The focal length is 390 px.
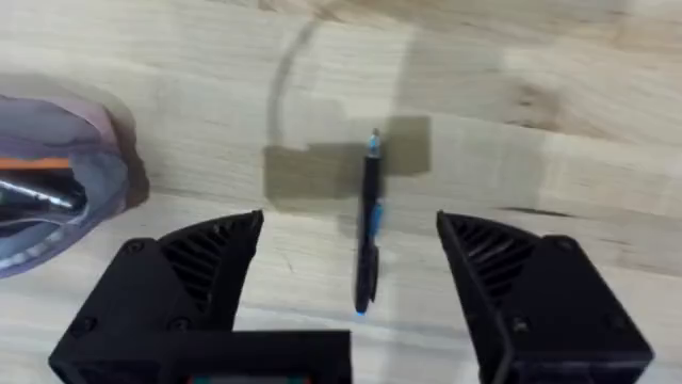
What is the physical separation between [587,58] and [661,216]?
0.128 metres

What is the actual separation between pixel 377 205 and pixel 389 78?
0.087 metres

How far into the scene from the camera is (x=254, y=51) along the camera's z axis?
0.828 feet

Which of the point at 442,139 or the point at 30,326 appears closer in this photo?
the point at 442,139

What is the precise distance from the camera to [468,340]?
31.8 cm

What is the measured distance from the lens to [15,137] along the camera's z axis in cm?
21.1

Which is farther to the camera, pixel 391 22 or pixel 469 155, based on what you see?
pixel 469 155

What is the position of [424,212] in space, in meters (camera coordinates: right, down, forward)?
(0.057, 0.019, 0.282)

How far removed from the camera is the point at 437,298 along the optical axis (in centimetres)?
30.6

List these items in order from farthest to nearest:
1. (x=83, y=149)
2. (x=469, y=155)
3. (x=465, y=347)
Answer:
(x=465, y=347), (x=469, y=155), (x=83, y=149)

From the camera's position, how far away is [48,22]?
0.252m

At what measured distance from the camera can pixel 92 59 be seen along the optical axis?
0.258 meters

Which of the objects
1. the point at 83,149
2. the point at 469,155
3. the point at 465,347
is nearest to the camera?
the point at 83,149

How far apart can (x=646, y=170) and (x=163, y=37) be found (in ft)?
1.094

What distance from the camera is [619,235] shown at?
0.922 feet

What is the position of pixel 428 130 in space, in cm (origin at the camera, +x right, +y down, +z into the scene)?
(5.6, -3.8, 26.3)

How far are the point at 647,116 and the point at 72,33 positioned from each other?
0.378 meters

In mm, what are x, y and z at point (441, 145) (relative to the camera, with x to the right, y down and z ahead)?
(65, -28, 266)

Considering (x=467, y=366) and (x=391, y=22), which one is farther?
(x=467, y=366)

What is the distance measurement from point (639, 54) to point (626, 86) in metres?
0.020

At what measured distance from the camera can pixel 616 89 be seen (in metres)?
0.249

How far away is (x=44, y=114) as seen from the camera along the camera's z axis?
9.24 inches

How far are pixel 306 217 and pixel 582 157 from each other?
0.196 meters
